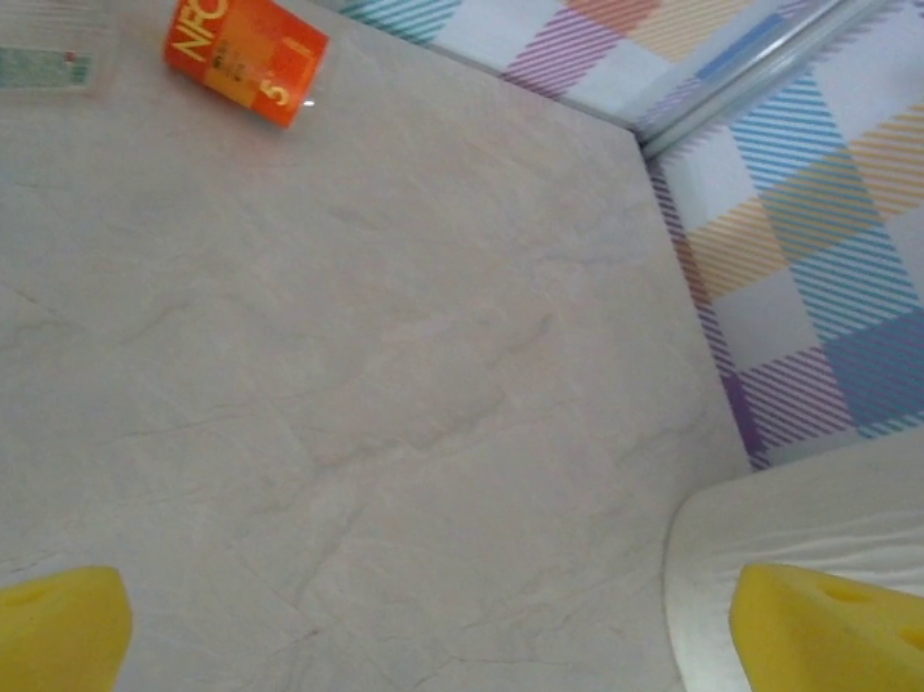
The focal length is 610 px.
Camera-to-orange NFC bottle range?
=> 13 inches
What planar move lines the claw up with the orange NFC bottle, no forward motion?
=> Left 4 inches / up 3 inches
